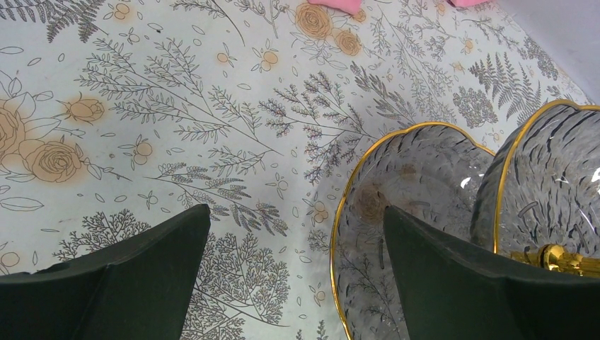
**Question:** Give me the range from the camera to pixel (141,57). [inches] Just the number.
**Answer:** 9

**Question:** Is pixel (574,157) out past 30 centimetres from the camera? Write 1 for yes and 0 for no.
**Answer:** 0

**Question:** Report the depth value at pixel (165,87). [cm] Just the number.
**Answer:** 23

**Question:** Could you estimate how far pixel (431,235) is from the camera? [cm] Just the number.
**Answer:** 10

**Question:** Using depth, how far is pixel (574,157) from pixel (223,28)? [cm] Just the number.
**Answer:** 28

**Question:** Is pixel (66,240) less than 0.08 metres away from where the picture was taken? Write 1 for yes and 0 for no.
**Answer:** 0

